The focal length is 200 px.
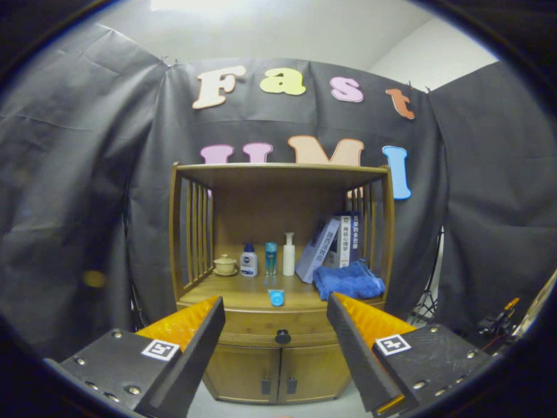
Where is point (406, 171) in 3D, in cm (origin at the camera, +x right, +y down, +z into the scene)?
(66.7, -23.5, 89.7)

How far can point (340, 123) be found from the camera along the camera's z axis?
0.890 meters

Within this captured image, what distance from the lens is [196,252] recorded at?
0.583m

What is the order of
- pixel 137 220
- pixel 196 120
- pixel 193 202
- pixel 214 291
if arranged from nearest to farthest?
pixel 214 291
pixel 193 202
pixel 137 220
pixel 196 120

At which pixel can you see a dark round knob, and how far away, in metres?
[283, 336], 0.399 metres

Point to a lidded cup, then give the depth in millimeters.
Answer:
(225, 264), 682 millimeters

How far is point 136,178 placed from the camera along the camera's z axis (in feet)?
2.351

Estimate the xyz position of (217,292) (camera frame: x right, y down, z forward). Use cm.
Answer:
(-17.3, 27.0, 51.4)

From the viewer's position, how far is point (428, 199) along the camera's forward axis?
0.873 metres

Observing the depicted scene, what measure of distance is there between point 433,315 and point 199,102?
2.041 meters

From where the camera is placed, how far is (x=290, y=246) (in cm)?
73.6

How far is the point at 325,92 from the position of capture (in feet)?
2.956

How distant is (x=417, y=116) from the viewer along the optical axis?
945 millimetres

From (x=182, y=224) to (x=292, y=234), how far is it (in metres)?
0.432

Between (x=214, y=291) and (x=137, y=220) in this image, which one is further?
(x=137, y=220)

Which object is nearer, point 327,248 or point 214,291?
point 214,291

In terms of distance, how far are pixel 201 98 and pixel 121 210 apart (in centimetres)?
72.4

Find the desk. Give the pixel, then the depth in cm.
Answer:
[246, 292], 53.5 cm

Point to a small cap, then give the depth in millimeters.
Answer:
(276, 297), 446 millimeters

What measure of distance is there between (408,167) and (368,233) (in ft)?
1.992

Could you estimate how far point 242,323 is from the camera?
417mm

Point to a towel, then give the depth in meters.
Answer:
(349, 280), 0.481 meters
